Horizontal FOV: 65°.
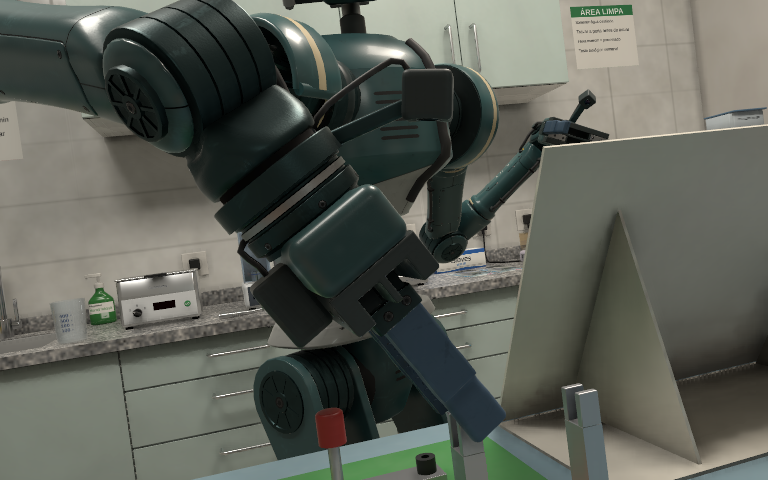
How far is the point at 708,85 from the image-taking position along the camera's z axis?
262.4 cm

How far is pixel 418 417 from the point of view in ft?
3.271

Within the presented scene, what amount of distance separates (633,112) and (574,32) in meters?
0.425

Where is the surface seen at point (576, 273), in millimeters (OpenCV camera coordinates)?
(175, 31, 551)

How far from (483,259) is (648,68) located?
3.849 ft

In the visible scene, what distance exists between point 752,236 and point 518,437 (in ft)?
1.008

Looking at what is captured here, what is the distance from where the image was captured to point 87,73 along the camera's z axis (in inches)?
11.44

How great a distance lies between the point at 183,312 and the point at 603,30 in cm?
202.5

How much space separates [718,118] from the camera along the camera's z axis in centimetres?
223.0

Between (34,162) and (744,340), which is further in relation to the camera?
(34,162)

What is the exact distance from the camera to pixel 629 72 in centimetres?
258.1

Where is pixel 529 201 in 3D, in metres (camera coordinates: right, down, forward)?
(0.591, -0.156, 2.457)

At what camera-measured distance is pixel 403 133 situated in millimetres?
798

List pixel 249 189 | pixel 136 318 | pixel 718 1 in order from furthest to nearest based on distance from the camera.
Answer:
pixel 718 1 → pixel 136 318 → pixel 249 189

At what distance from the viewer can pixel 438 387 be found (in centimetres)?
27.9

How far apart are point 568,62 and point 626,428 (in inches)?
87.48

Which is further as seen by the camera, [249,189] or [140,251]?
[140,251]

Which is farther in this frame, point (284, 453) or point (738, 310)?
point (284, 453)

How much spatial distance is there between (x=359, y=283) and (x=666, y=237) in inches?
16.50

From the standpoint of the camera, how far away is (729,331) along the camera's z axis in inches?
26.40

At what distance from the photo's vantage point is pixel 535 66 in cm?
211.8

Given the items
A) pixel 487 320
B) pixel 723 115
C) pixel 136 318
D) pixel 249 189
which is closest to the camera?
pixel 249 189

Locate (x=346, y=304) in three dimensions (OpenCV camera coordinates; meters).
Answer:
(-0.015, 0.026, 0.247)
